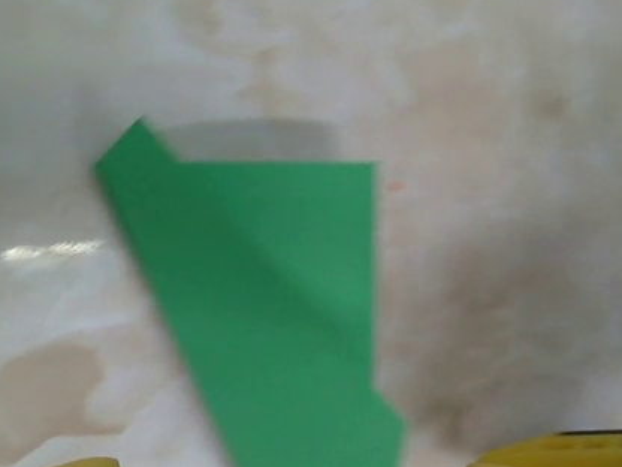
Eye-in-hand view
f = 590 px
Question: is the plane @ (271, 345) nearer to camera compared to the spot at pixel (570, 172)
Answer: yep

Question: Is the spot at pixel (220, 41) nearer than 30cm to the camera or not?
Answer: yep

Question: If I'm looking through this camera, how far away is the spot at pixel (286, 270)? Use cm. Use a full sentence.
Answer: The estimated depth of the spot at pixel (286, 270) from the camera is 17.5cm.

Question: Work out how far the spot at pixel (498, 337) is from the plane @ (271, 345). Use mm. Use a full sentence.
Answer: The spot at pixel (498, 337) and the plane @ (271, 345) are 102mm apart.

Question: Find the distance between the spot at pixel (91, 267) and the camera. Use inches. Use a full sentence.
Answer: The estimated depth of the spot at pixel (91, 267) from the camera is 5.7in.

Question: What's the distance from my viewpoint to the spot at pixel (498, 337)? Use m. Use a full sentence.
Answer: The distance between the lens and the spot at pixel (498, 337) is 0.229m.

